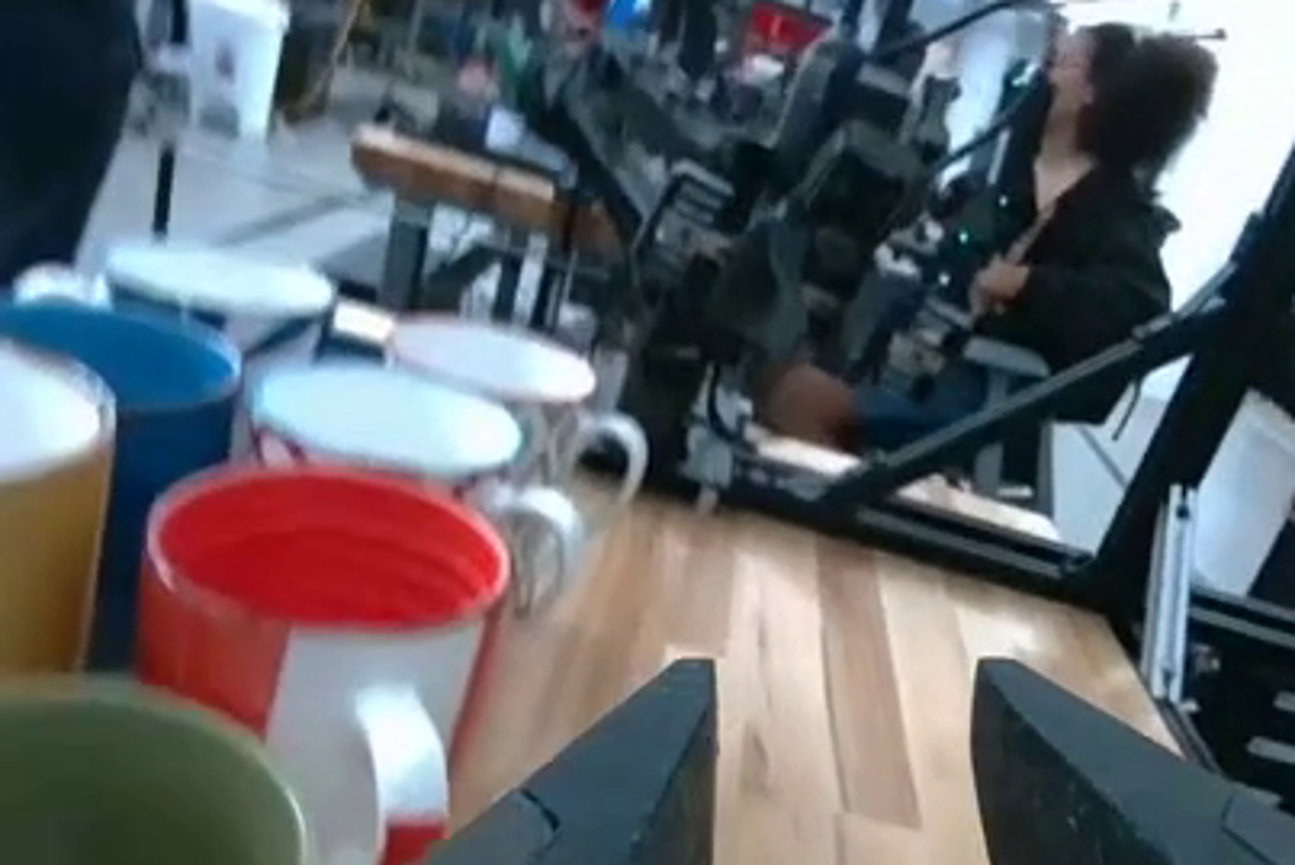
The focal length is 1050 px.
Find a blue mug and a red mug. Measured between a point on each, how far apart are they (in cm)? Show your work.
Blue mug: pixel (168, 368), depth ~ 34.6 cm
Red mug: pixel (326, 577), depth ~ 28.2 cm
Gap across the image ~ 10.5 cm
Depth gap = 34.6 - 28.2 = 6.4 cm
Distance = sqrt(gap across the image**2 + depth gap**2) = sqrt(10.5**2 + 6.4**2) = 12.3 cm
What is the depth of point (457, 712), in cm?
25.6
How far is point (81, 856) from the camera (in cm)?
21.7
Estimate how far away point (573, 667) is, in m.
0.51
